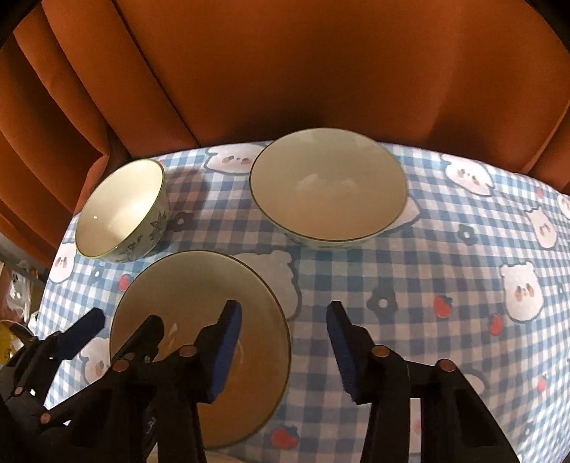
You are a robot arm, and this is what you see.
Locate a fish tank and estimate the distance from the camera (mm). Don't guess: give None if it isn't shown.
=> None
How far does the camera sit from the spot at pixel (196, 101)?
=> Roughly 256 mm from the viewpoint.
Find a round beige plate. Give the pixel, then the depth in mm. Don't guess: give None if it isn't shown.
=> (195, 292), 136 mm
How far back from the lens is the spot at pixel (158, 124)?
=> It's 275 mm away.
